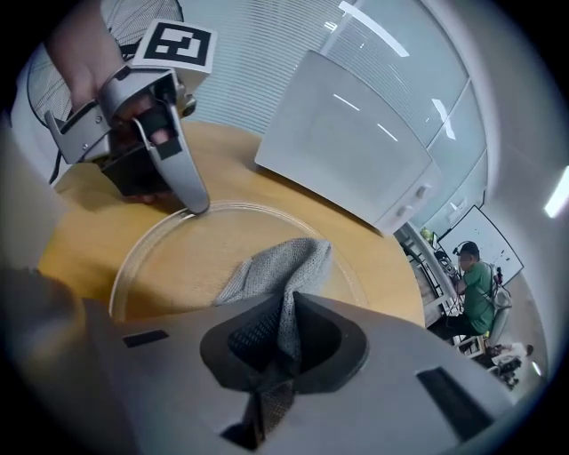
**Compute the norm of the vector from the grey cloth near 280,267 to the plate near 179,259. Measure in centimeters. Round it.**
10

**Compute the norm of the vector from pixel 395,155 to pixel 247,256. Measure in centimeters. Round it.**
34

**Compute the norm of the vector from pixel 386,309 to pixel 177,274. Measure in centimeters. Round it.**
29

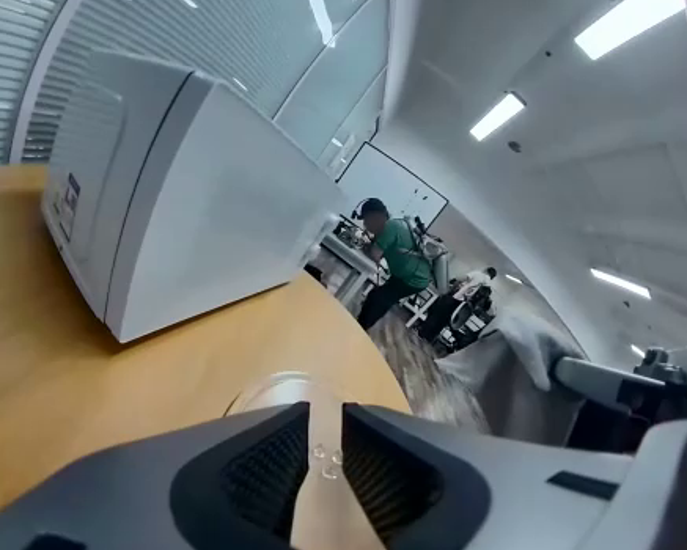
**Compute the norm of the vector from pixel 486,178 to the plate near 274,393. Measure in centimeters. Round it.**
485

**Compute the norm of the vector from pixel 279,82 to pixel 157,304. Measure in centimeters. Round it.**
127

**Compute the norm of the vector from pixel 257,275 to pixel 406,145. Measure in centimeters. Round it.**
441

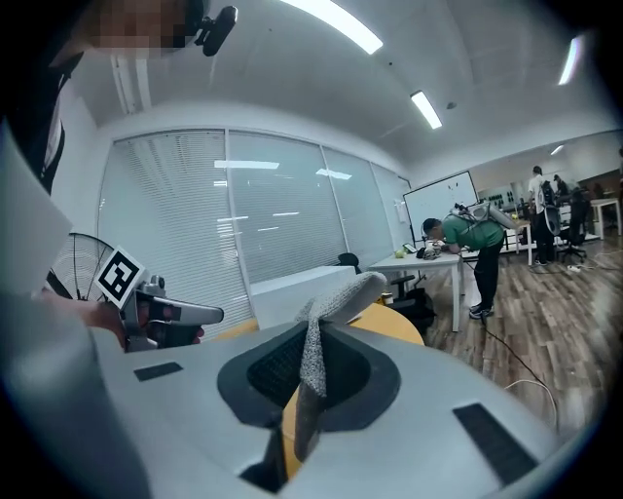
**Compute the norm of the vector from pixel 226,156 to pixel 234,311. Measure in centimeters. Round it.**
126

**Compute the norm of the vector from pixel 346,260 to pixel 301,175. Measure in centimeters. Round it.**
97

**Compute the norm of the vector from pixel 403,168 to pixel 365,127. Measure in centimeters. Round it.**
153

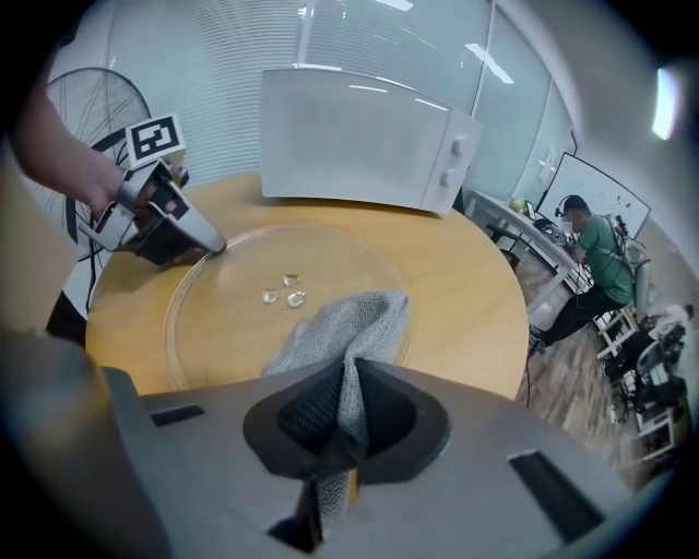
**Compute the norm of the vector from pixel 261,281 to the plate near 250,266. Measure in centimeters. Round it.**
3

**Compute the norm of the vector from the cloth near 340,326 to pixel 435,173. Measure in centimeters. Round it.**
38

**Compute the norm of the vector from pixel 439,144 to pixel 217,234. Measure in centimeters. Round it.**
42

